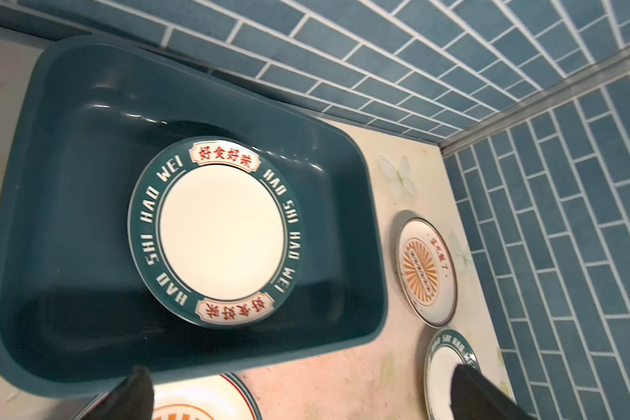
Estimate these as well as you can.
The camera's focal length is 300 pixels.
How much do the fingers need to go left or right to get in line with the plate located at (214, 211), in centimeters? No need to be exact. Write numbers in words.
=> Left by nine centimetres.
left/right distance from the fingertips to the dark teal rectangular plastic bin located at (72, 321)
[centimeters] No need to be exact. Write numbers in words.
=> Left by eighteen centimetres.
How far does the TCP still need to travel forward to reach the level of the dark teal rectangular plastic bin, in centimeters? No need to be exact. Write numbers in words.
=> Twelve centimetres.
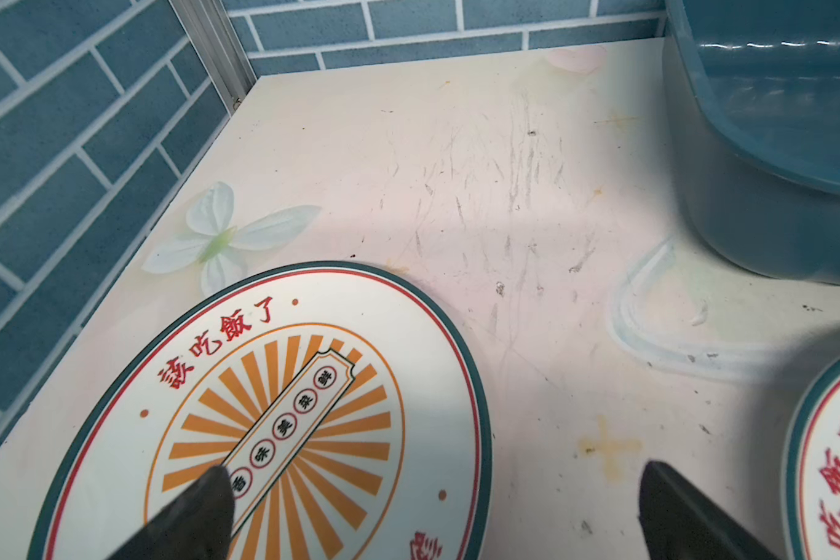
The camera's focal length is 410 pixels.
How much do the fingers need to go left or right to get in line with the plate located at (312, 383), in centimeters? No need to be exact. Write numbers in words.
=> Left by six centimetres.
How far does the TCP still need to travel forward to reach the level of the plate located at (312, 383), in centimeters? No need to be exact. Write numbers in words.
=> Nine centimetres.
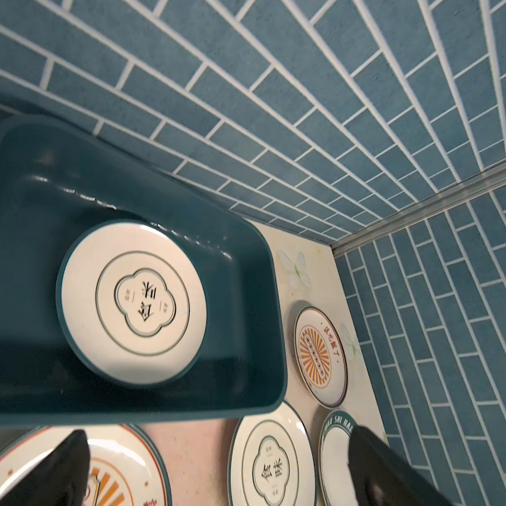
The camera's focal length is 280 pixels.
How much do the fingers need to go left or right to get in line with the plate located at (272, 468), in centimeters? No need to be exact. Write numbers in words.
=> Right by eight centimetres.
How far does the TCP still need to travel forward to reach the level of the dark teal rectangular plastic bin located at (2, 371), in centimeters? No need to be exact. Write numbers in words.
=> Twelve centimetres.
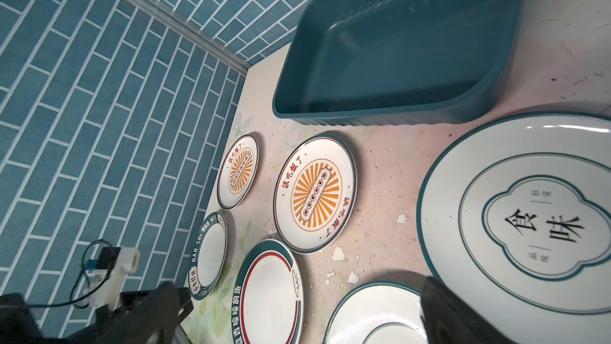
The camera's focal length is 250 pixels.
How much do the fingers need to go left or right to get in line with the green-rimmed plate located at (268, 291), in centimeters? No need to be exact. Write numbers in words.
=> Left by four centimetres.
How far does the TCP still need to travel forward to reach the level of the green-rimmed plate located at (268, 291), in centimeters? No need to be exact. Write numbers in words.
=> Twenty-one centimetres.
